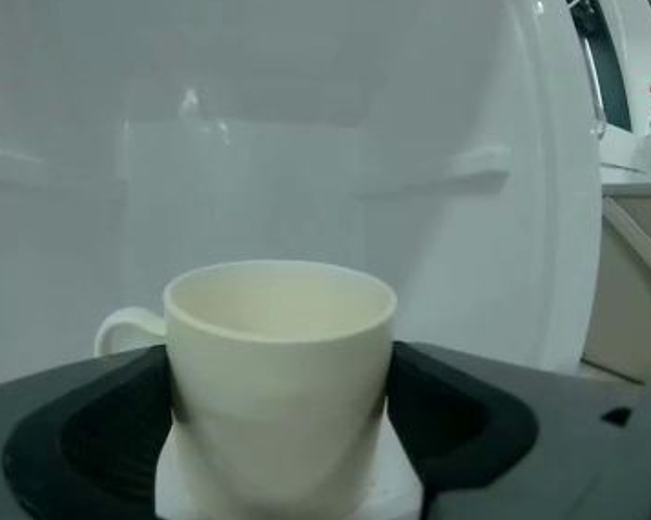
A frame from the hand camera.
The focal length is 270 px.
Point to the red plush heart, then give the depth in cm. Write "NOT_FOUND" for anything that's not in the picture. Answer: NOT_FOUND
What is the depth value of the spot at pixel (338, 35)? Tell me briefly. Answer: 16 cm or so.
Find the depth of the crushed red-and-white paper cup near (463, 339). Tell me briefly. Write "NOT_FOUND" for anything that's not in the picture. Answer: NOT_FOUND
